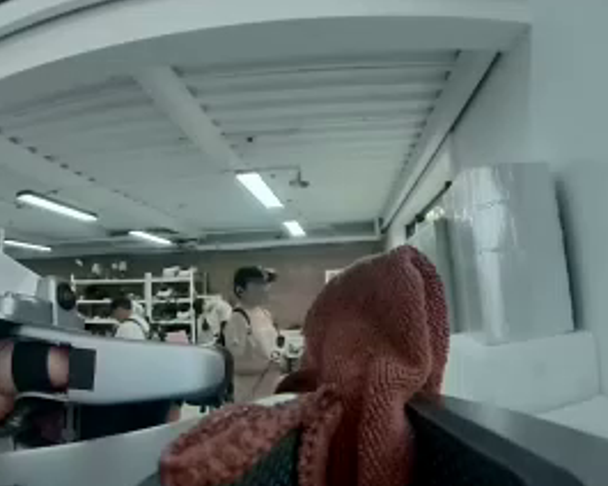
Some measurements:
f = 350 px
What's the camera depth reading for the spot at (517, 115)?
Approx. 145 cm.
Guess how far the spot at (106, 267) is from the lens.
Approx. 599 cm.
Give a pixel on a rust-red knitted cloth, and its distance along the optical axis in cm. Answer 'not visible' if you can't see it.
(359, 397), 9 cm
